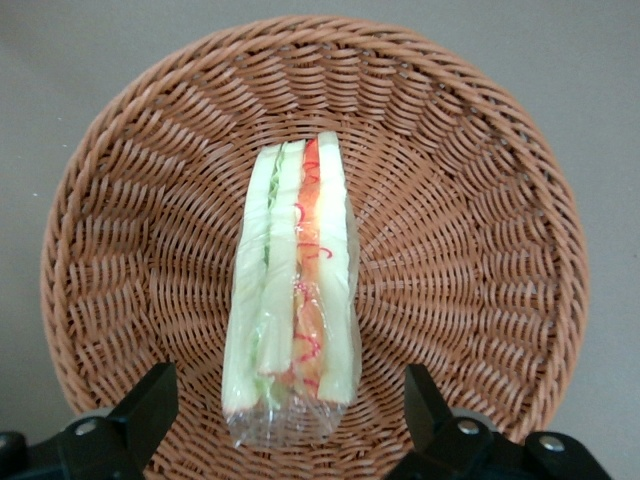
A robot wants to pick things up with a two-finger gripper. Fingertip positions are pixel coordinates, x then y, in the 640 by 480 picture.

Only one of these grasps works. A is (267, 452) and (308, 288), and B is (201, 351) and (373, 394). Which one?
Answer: B

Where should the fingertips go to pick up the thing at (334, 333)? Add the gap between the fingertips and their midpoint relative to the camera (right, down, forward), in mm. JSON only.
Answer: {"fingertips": [[194, 308], [390, 327]], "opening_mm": 88, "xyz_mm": [-14, 33, 173]}

